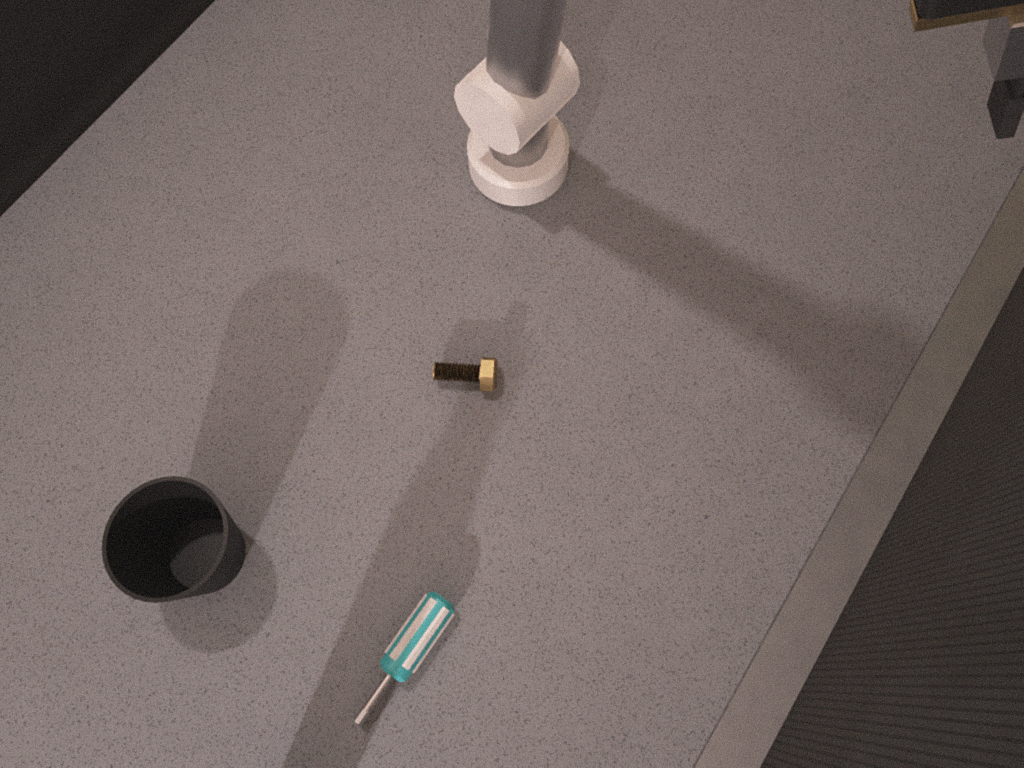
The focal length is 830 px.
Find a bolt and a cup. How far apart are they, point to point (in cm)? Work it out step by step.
Bolt: at (469, 373), depth ≈ 65.7 cm
Cup: at (171, 542), depth ≈ 62.9 cm
Difference across the image ≈ 25.9 cm
Depth difference = 65.7 - 62.9 = 2.8 cm
Straight-line distance = √(difference across the image² + depth difference²) = √(25.9² + 2.8²) = 26.1 cm
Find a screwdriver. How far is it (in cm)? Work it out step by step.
Pixel: (410, 645)
Opposite edges: (356, 723), (444, 598)
Span in pixels = √((444 - 356)² + (723 - 598)²) = 153 px
Actual span ≈ 10.3 cm
Distance from the camera = focal length · actual span / span in pixels = 830 · 10.3 / 153 = 55.9 cm
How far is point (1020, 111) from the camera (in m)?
0.348
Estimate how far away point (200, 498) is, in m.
0.598
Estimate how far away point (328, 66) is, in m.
0.783
